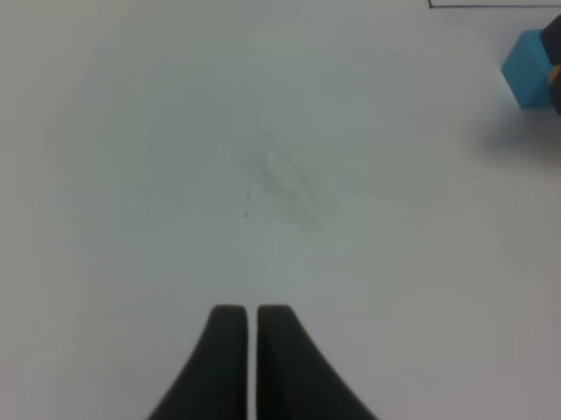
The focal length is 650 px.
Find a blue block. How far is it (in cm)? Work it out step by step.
Location: (528, 69)
Edges: (518, 40), (540, 107)
Size in pixels = sqrt((540 - 518)^2 + (107 - 40)^2) = 71 px
Actual size ≈ 5.0 cm
Distance from the camera = focal length * actual size / size in pixels = 650 * 5.0 / 71 = 45.8 cm
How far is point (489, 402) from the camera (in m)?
0.333
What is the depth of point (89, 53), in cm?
46.3
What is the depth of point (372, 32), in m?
0.496
